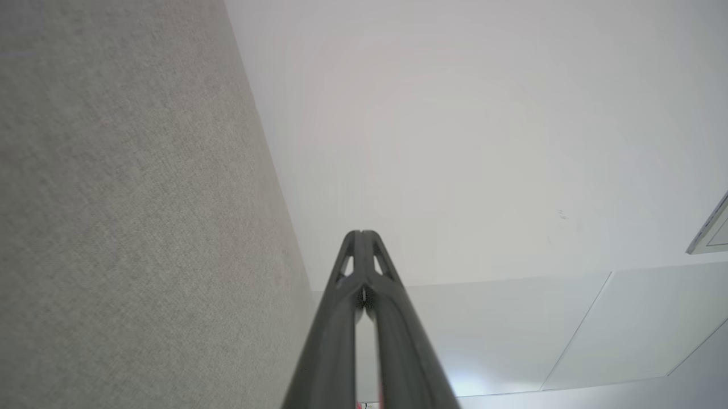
Estimate, in the real 3D scene, the distance from the spot at pixel [476, 69] to the spot at pixel [203, 286].
about 49.1 centimetres

Which is farther away in this picture, the spot at pixel [543, 63] or the spot at pixel [187, 34]?
the spot at pixel [543, 63]

How much distance separates the camera from the spot at pixel [207, 274]?
about 22.4 centimetres

Give me the range from the camera to the spot at pixel [228, 83].
about 29.5 centimetres

From the camera's point of view, is the spot at pixel [476, 69] or the spot at pixel [195, 15] farther away?
the spot at pixel [476, 69]

Say the depth of the spot at pixel [203, 286].
about 21.9 centimetres

